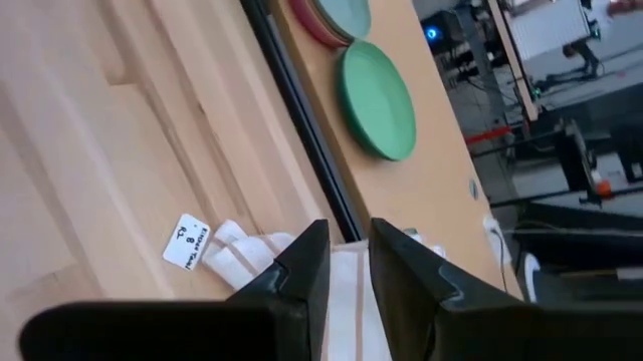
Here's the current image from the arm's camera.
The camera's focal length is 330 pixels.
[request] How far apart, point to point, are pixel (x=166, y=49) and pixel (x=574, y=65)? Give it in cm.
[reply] Around 348.7 centimeters.
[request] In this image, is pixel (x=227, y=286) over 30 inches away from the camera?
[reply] No.
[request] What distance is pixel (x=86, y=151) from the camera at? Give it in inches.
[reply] Estimated at 11.1 inches.
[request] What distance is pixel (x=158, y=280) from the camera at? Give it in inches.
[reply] It's 11.8 inches away.
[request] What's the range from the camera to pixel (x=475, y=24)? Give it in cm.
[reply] That's 259.9 centimeters.
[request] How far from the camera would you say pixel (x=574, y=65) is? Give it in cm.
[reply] Looks like 278.1 centimeters.
